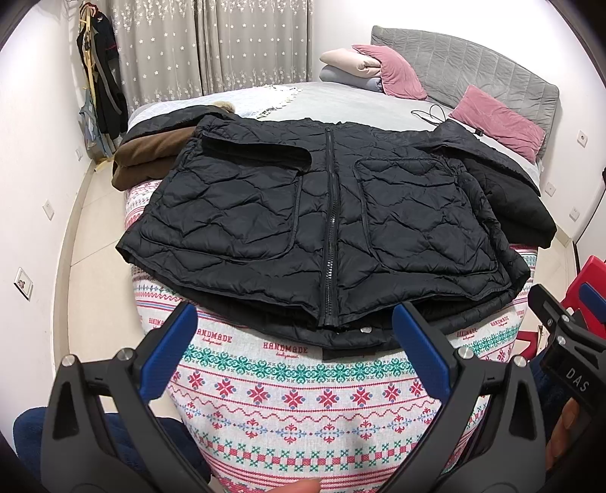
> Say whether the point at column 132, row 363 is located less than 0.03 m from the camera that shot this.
Nope.
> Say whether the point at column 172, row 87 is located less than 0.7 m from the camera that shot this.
Nope.
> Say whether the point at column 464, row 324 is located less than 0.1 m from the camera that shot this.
Nope.
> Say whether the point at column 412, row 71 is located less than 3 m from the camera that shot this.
Yep.
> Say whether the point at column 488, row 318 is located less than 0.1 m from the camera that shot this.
Nope.
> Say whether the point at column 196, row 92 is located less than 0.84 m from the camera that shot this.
Nope.
